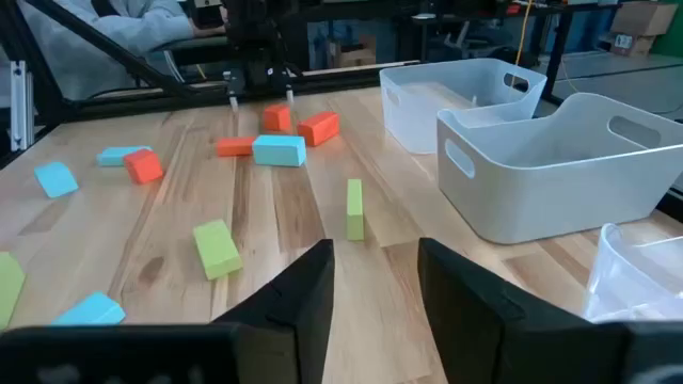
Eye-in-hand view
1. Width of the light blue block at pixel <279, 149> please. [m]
0.037 m.
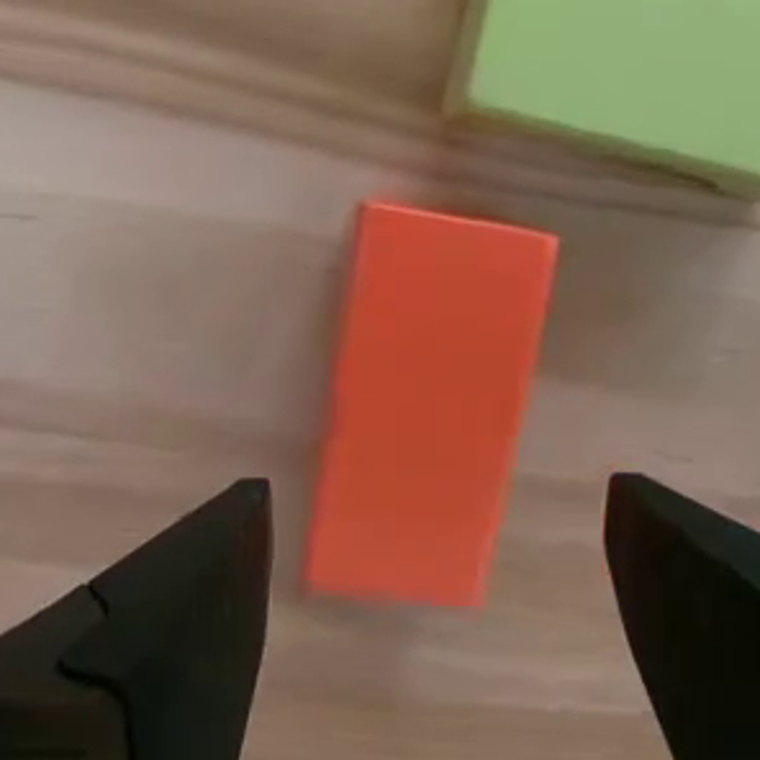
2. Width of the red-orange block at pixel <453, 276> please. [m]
0.029 m.
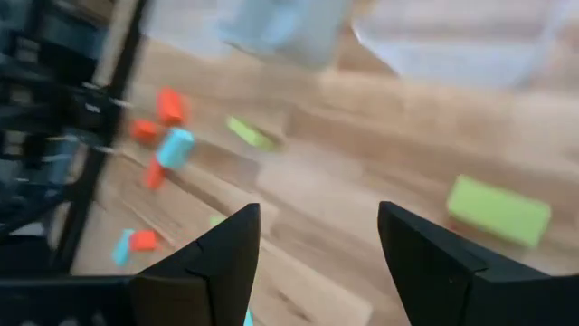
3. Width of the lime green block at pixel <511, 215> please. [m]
0.033 m.
